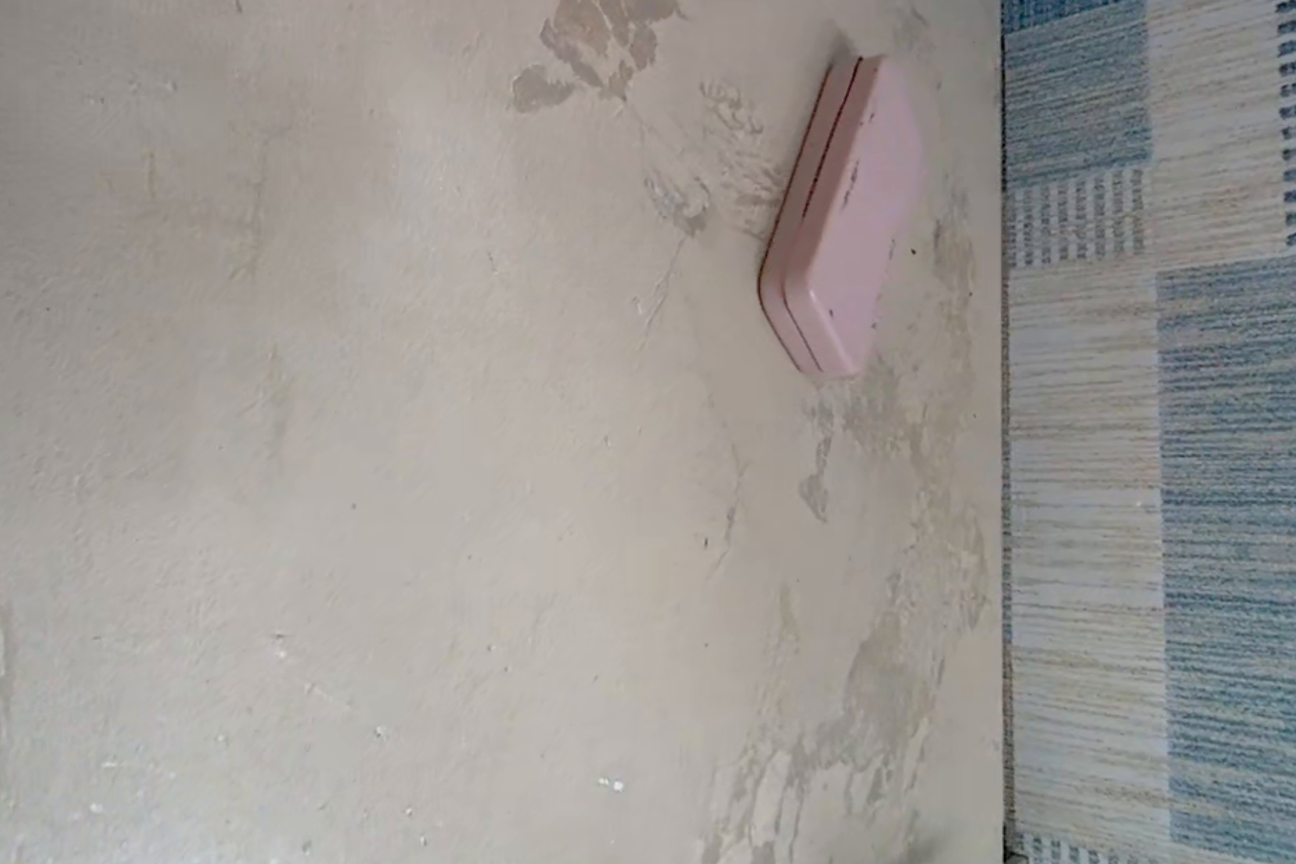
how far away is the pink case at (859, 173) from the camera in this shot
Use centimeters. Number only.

45

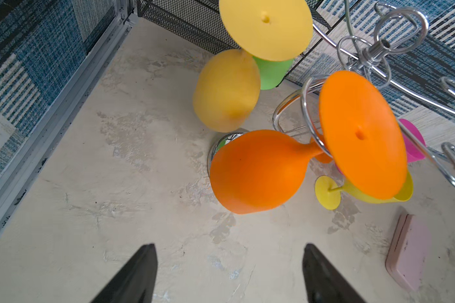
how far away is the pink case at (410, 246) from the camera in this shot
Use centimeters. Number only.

52

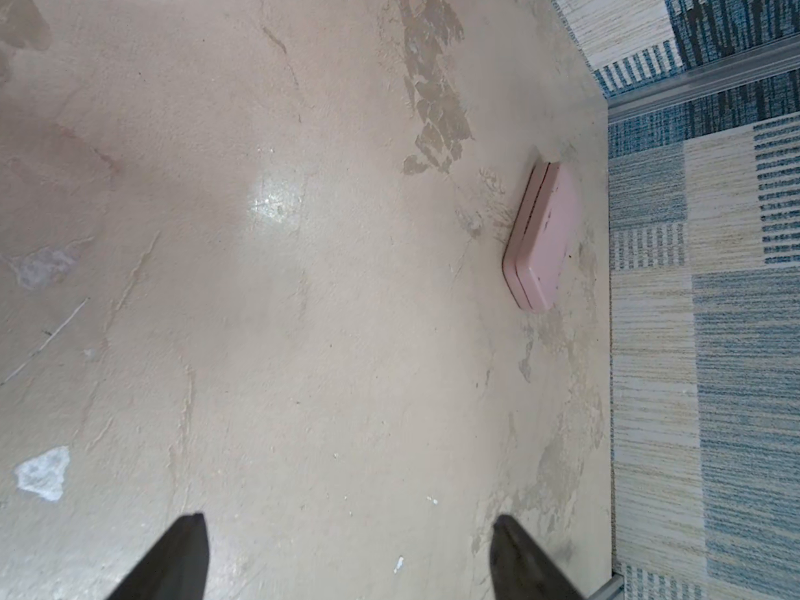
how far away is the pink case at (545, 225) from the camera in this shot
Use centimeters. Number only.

44

